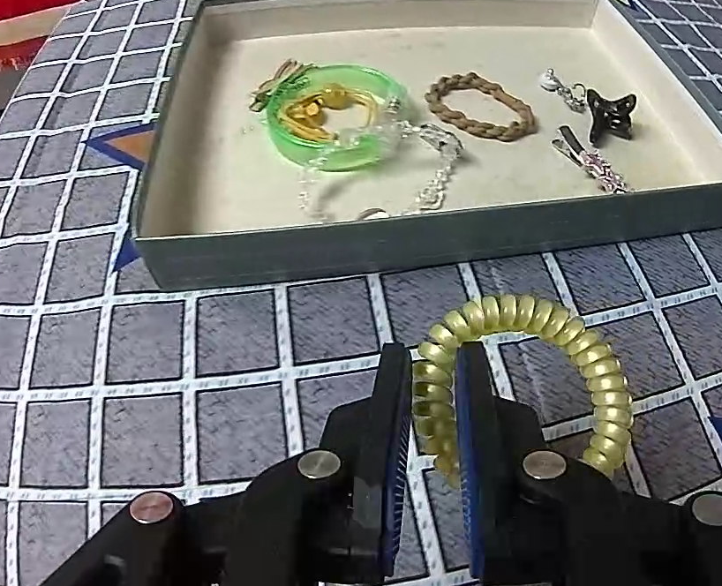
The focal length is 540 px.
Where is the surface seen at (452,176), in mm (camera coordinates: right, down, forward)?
(45, -57, 262)

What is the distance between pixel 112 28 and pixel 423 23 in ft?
0.82

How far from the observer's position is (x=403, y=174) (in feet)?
0.86

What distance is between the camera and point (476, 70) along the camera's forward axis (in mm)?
319

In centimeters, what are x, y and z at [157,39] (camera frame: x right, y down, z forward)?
(-15.9, -18.3, 35.8)

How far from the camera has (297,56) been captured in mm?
330

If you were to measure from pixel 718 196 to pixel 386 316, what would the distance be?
168mm

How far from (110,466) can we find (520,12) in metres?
0.38

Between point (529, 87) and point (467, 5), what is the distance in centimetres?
8.9

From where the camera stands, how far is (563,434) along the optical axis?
0.620 feet

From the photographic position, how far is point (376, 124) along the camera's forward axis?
26.9 centimetres

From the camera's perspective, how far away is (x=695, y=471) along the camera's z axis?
174mm

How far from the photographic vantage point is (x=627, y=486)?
17.5cm

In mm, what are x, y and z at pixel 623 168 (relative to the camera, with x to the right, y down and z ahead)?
(142, -66, 266)

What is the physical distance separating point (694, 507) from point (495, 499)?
0.03 metres

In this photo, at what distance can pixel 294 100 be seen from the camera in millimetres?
284

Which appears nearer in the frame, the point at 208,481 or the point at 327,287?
the point at 208,481

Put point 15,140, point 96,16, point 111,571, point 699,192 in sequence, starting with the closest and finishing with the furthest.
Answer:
point 111,571, point 699,192, point 15,140, point 96,16

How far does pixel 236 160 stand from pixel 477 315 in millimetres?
185

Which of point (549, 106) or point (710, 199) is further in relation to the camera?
point (549, 106)

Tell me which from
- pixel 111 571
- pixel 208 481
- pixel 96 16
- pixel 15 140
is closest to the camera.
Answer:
pixel 111 571

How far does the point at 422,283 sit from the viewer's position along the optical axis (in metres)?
0.23
